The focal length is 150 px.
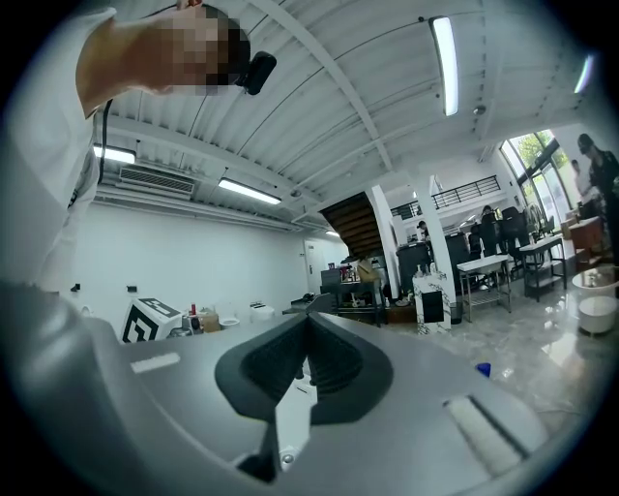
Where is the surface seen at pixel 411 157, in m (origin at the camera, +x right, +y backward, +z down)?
(1.872, -2.152, -1.614)

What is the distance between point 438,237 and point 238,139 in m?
3.291

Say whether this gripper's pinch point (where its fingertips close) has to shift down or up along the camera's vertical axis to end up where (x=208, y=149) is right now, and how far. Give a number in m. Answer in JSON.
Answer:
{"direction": "up", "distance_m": 1.317}

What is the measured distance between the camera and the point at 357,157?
2.289 metres

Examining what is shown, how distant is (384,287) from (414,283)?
3.522 feet

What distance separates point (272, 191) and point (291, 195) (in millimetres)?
652

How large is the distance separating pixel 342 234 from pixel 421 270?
8.701 feet

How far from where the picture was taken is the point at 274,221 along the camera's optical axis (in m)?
3.775

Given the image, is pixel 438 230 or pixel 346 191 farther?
pixel 346 191

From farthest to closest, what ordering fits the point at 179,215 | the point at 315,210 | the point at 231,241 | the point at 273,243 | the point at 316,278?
the point at 316,278 > the point at 273,243 > the point at 315,210 > the point at 231,241 > the point at 179,215

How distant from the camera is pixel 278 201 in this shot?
2719 mm

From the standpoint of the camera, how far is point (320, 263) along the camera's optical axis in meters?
5.277

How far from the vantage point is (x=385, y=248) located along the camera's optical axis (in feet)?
8.830

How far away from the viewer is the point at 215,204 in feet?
9.931

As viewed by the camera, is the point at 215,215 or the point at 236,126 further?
the point at 215,215

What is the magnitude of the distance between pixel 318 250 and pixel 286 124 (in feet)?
14.013

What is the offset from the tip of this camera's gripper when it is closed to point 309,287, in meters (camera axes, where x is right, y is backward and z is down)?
(-0.045, -4.661, 1.378)

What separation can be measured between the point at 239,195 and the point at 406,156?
346.4cm

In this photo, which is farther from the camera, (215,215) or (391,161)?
(215,215)

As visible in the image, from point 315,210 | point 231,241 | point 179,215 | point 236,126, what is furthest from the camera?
point 315,210

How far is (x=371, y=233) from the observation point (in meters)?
4.101

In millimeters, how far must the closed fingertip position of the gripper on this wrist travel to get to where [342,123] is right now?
2291

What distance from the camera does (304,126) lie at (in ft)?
5.270

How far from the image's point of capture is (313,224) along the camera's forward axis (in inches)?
178.17

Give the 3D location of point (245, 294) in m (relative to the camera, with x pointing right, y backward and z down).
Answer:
(-1.524, -3.142, 1.155)

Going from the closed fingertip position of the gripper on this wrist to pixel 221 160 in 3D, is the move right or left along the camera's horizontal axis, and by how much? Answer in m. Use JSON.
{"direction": "left", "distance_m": 1.221}

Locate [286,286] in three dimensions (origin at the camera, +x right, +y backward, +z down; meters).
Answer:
(-0.698, -4.153, 1.225)
